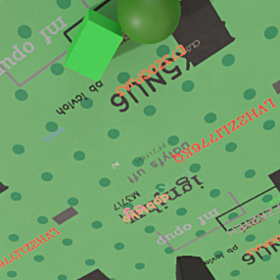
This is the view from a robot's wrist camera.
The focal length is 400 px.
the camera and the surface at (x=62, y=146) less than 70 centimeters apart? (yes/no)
Yes.
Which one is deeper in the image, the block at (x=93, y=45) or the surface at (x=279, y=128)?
The surface at (x=279, y=128).
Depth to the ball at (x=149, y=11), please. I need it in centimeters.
22.9 centimeters.
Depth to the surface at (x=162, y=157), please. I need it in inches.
13.2 inches.
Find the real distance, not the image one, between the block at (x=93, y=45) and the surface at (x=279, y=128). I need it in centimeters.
17.0 centimeters.
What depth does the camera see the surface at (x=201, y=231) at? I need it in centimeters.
38.4 centimeters.
